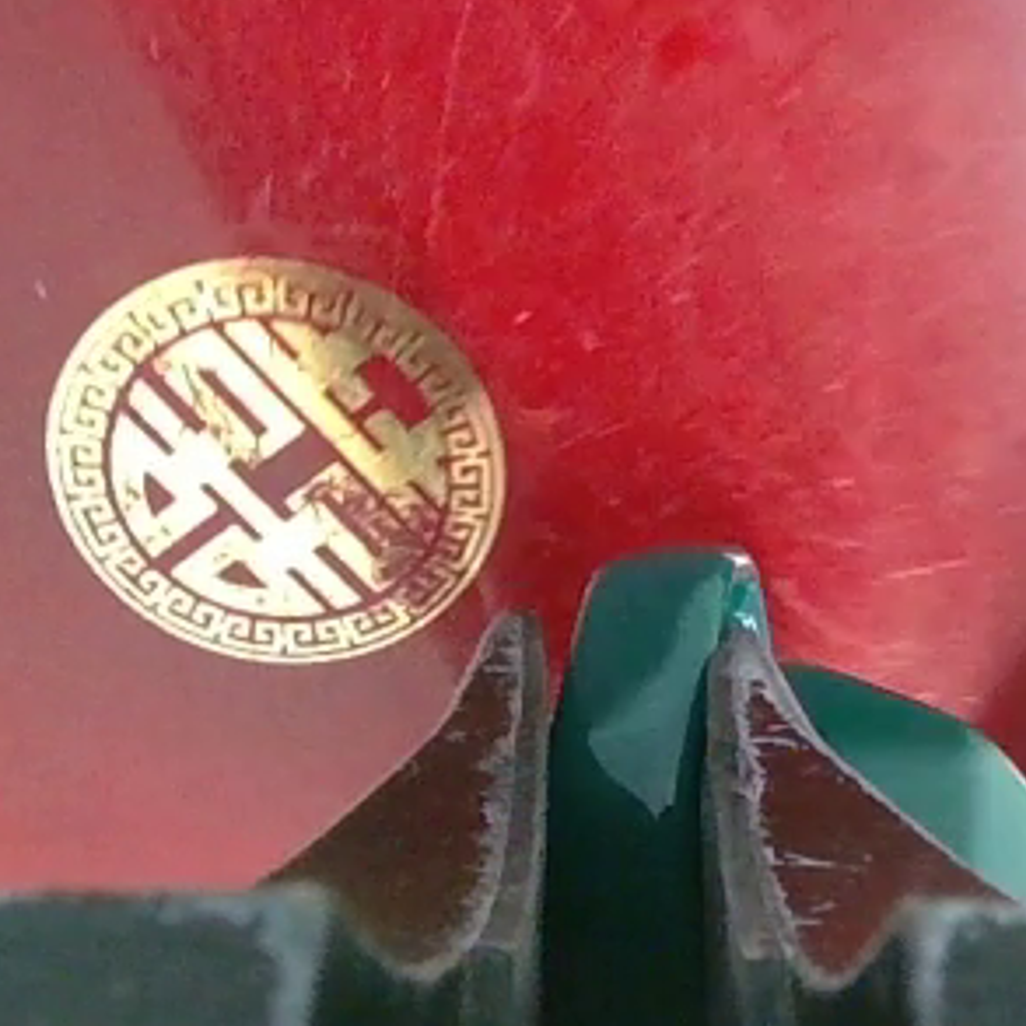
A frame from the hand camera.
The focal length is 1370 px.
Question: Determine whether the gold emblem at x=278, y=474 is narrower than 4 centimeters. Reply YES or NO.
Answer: NO.

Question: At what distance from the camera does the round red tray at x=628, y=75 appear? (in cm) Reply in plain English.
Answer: The picture puts the round red tray at x=628, y=75 at a depth of 19 centimeters.

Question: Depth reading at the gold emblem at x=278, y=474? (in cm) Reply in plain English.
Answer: The z-distance from the camera to the gold emblem at x=278, y=474 is 22 centimeters.

